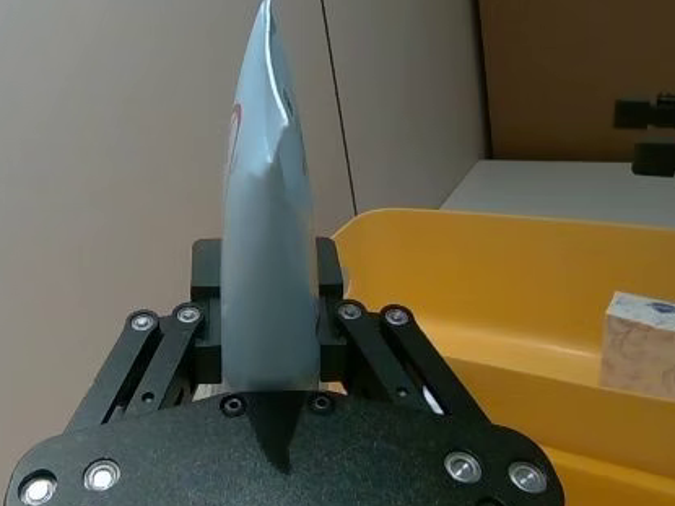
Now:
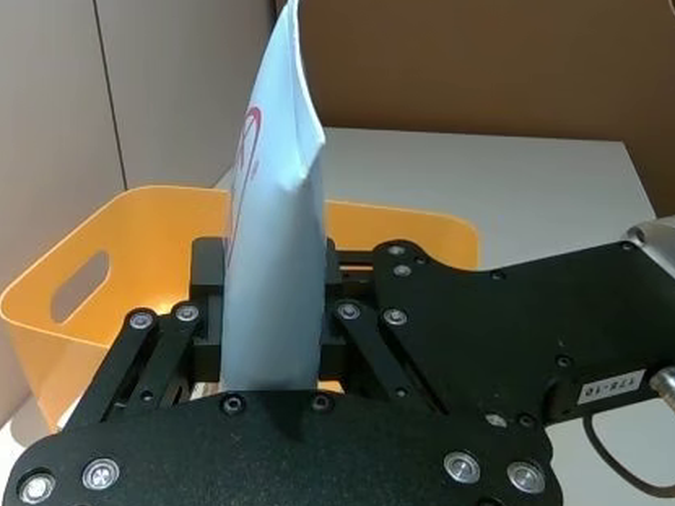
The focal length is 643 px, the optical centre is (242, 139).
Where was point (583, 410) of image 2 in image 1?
out of view
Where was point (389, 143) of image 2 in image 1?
[618, 176]
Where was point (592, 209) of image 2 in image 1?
out of view
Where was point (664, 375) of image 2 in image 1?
out of view
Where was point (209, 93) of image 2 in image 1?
[425, 129]
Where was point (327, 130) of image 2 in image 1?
[545, 165]
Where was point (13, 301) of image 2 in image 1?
hidden
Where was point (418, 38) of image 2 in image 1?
[645, 64]
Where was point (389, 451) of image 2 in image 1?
on the gripper
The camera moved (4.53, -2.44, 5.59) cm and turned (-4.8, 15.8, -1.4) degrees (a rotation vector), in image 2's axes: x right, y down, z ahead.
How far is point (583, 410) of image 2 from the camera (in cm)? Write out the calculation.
In image 1: out of view, so can't triangulate
Depth ≈ 18.8 cm
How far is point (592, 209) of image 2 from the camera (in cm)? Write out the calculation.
In image 1: out of view, so can't triangulate
Depth ≈ 71.2 cm
